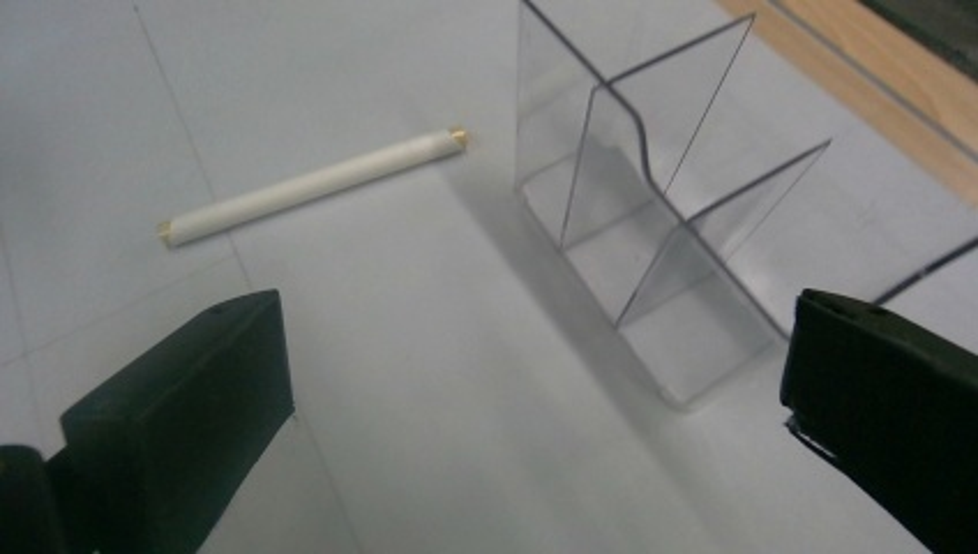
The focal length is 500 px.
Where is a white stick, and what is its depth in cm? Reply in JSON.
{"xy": [312, 183], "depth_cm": 23.1}
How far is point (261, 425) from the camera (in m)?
0.08
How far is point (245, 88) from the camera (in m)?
0.27
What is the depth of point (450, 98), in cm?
26.4
